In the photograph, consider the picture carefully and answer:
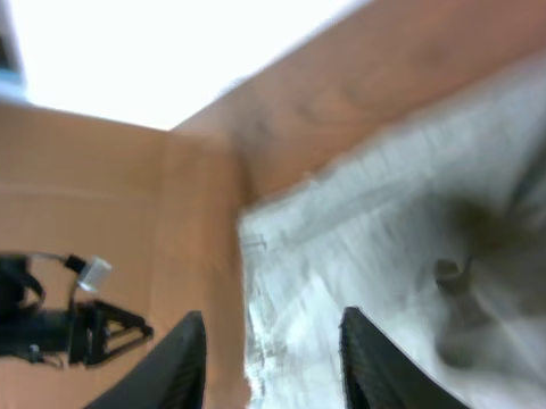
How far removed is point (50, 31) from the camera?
0.56 metres

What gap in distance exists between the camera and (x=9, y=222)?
914mm

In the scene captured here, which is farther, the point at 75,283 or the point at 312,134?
the point at 75,283

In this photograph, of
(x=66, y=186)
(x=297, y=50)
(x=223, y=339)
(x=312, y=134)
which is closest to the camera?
(x=312, y=134)

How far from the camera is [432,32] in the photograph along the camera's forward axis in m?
0.32

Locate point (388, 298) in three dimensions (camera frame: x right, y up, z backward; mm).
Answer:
(106, -86, -338)

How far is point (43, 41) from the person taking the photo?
593 mm

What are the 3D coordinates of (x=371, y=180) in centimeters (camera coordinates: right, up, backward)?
(9.7, 2.4, -36.5)

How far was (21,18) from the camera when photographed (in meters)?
0.52

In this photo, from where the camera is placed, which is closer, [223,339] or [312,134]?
[312,134]

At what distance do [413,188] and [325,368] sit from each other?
0.712ft

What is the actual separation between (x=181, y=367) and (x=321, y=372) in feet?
1.23

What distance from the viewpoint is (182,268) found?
835 mm

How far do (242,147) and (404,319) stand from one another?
1.270ft

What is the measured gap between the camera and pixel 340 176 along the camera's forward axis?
1.323 ft

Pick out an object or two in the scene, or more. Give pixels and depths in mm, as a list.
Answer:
- shorts (422,261): 310 mm

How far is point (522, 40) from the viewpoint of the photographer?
25.3cm

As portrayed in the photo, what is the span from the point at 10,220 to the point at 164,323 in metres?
0.46
